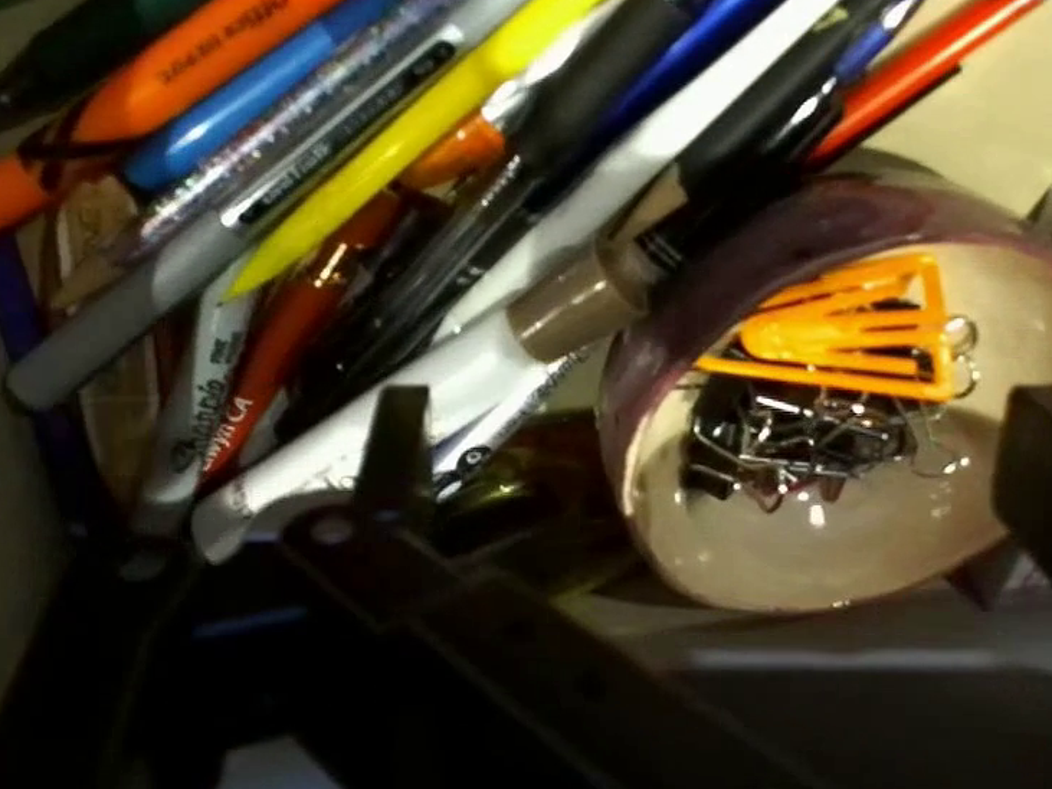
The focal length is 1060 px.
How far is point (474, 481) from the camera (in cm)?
25.0
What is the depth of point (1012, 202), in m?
0.249
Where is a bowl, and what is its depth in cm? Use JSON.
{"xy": [803, 553], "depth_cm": 25.2}
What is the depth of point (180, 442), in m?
0.222
